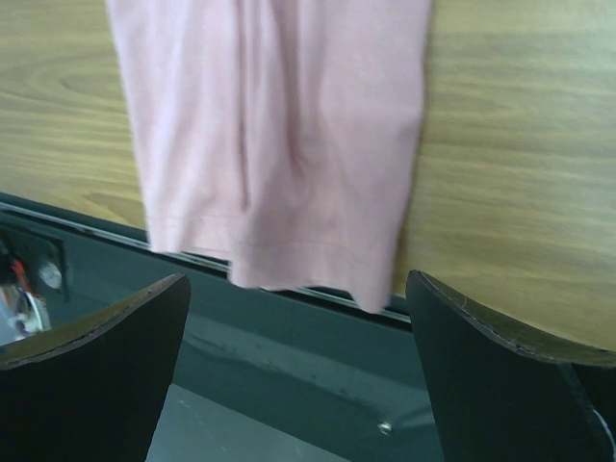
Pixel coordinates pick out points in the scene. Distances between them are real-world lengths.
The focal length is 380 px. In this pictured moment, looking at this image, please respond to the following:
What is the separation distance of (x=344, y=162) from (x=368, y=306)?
8.5cm

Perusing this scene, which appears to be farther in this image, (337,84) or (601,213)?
(337,84)

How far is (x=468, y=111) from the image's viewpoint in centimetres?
18.4

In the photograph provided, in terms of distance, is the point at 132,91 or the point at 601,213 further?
the point at 132,91

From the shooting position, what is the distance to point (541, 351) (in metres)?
0.072

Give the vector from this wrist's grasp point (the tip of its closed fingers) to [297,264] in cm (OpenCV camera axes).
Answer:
(-0.2, 0.0, 9.0)

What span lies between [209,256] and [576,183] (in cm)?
23.0

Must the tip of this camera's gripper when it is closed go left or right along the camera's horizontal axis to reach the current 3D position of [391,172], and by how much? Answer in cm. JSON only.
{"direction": "right", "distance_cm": 5.0}

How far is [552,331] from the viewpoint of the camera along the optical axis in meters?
0.197

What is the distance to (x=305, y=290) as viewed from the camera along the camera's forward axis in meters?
0.257

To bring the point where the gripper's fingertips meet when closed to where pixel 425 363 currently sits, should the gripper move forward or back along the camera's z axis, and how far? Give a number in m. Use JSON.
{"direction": "back", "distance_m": 0.022}

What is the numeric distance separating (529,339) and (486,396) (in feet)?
0.052

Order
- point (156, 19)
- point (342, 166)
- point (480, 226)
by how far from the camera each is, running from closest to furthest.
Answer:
point (480, 226) < point (342, 166) < point (156, 19)

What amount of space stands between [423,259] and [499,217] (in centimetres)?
4.5

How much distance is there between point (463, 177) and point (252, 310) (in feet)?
0.561

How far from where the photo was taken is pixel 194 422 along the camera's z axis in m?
0.354

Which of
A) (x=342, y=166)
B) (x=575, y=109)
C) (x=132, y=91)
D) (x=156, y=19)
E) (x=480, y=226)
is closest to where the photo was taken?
(x=575, y=109)

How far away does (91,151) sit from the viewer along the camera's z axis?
307 mm

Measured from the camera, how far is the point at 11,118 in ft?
1.116

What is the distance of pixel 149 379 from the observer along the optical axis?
0.370ft

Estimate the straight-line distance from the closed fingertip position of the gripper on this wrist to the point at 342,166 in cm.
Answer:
9.5

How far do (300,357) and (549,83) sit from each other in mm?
219

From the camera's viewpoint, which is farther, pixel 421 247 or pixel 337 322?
pixel 337 322

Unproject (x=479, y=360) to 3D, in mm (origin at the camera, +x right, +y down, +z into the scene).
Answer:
(39, 29, 86)

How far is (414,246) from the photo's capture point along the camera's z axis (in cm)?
21.5

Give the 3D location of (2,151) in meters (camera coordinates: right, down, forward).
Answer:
(-0.295, -0.079, 0.360)

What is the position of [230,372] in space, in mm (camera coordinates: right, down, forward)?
(-65, 113, 309)
